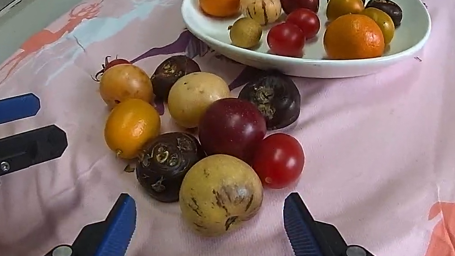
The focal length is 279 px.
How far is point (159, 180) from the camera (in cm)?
15.0
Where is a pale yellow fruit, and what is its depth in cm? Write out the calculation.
Pixel: (220, 194)
Opposite edges: (182, 217), (253, 170)
Span in pixels = √((253 − 182)² + (217 − 170)²) = 85 px
Actual span ≈ 4.0 cm
Depth = focal length × actual span ÷ span in pixels = 279 × 4.0 ÷ 85 = 13.1 cm
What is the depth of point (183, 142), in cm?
16.2
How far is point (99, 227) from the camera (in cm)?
9.0
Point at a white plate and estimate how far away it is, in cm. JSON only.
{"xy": [304, 68], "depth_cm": 17.7}
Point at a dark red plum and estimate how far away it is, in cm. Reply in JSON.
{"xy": [231, 128], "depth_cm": 14.8}
